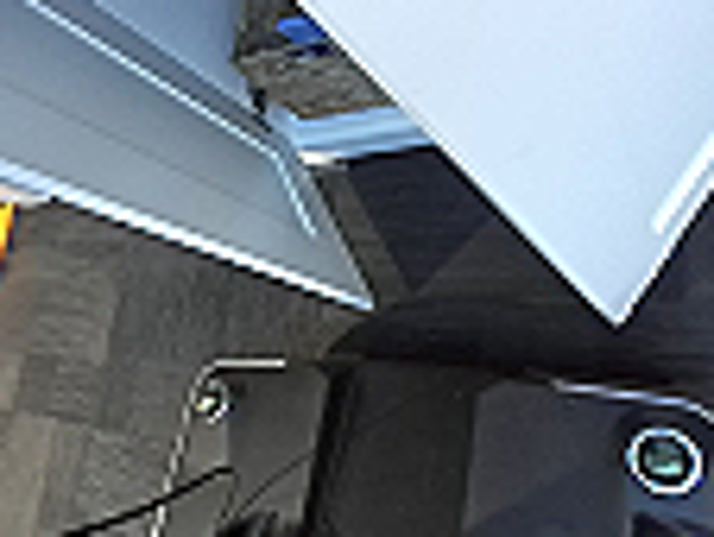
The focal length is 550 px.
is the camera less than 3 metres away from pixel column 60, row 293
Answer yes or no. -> yes
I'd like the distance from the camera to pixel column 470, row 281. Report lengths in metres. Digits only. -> 0.91
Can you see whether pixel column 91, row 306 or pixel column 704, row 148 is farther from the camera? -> pixel column 91, row 306
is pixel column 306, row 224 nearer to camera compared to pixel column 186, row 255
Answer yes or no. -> yes
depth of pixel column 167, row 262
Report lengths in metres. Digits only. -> 1.30
